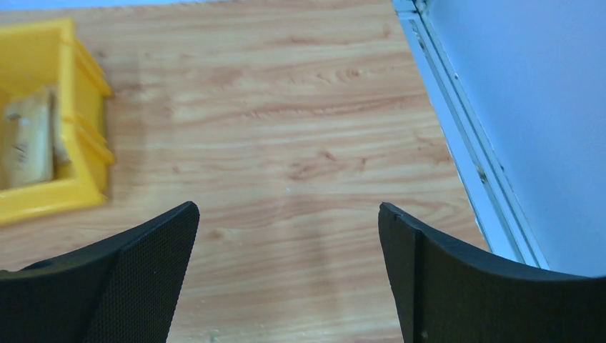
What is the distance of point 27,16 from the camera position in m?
0.400

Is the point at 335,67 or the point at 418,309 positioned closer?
the point at 418,309

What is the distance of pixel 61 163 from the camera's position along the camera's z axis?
309mm

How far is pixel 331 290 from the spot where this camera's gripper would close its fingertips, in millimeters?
160

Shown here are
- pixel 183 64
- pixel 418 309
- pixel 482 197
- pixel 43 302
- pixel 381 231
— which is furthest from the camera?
pixel 183 64

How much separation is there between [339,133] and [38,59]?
0.327 m

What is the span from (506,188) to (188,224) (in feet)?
1.247

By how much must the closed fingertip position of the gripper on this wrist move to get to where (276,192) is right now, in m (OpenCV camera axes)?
(-0.018, 0.004, 0.166)

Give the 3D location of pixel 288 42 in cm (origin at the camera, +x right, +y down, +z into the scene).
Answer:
(-1.6, -16.8, 40.5)

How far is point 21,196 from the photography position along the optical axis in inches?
9.91

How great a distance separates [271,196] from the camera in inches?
12.30

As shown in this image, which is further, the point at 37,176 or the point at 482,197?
the point at 482,197

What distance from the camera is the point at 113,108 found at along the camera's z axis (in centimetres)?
34.7

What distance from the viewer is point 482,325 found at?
2.59 inches

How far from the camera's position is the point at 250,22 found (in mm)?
418

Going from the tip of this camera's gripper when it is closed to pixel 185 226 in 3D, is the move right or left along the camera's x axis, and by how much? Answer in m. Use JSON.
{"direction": "left", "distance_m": 0.044}

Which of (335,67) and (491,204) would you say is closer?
(491,204)

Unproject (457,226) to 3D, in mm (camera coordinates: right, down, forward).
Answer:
(159, 58, 309)

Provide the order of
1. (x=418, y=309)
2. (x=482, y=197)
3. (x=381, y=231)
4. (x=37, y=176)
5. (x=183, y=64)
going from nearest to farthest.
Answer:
(x=418, y=309) < (x=381, y=231) < (x=37, y=176) < (x=482, y=197) < (x=183, y=64)

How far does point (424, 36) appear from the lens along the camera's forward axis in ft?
1.488

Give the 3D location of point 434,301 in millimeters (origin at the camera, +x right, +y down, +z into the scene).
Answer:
(39, 38, 88)

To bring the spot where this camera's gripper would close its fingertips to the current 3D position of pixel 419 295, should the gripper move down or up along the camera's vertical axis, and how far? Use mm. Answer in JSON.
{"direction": "down", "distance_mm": 21}

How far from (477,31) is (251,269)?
0.406 meters

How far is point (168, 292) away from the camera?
11.7 cm

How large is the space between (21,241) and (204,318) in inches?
7.28

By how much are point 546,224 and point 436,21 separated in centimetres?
32.5

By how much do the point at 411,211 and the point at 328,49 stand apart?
233 mm
